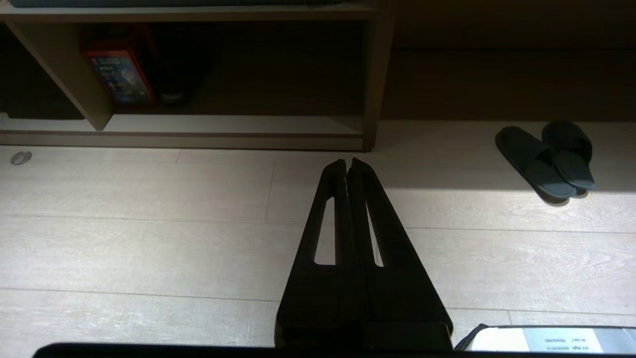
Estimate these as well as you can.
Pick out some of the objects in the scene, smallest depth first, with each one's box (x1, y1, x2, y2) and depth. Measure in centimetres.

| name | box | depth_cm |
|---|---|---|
| dark gray slipper | [495, 127, 576, 199] | 88.3 |
| red box | [82, 33, 157, 106] | 90.1 |
| dark gray slipper | [542, 121, 595, 190] | 91.8 |
| round metal floor cap | [10, 151, 32, 166] | 100.7 |
| wooden shelf unit | [0, 0, 394, 151] | 106.8 |

